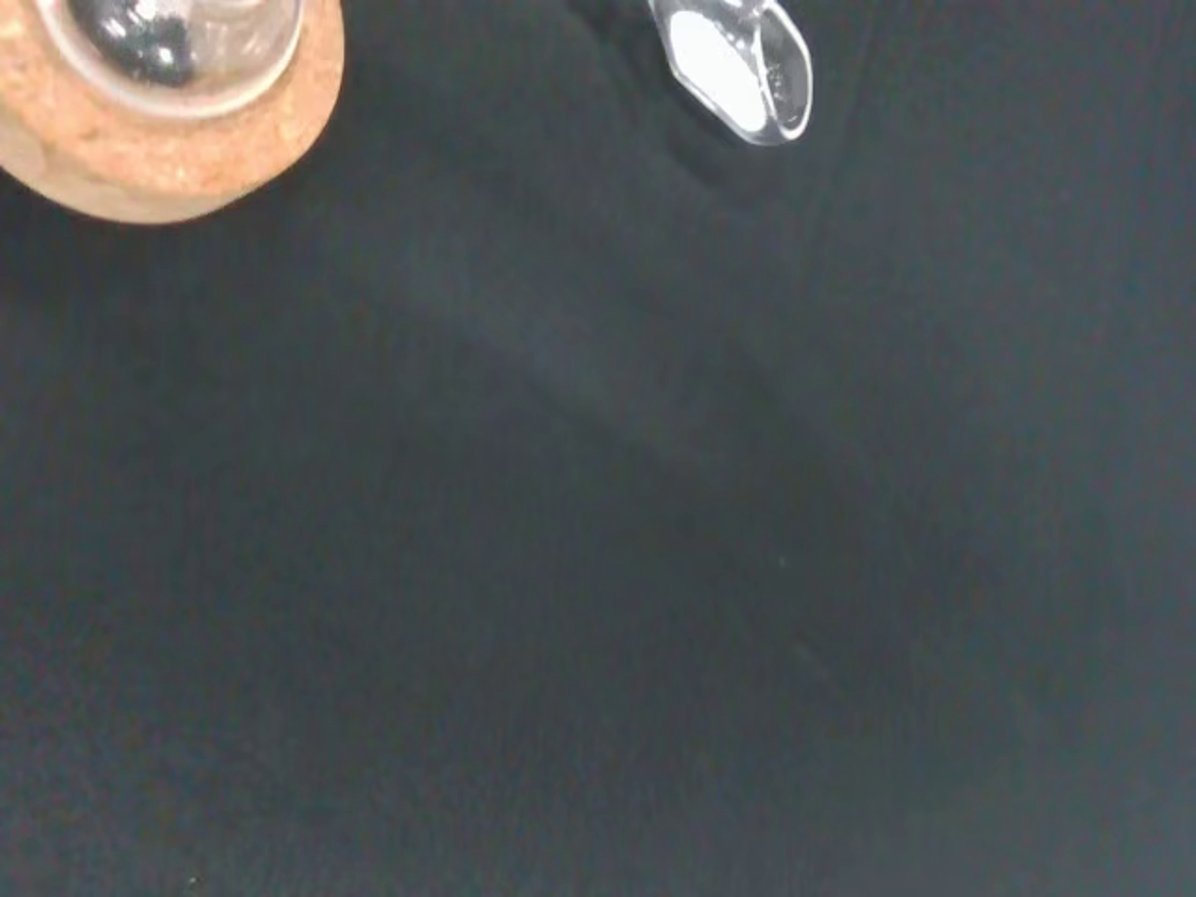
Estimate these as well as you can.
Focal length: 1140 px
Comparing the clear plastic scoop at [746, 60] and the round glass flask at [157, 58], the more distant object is the clear plastic scoop.
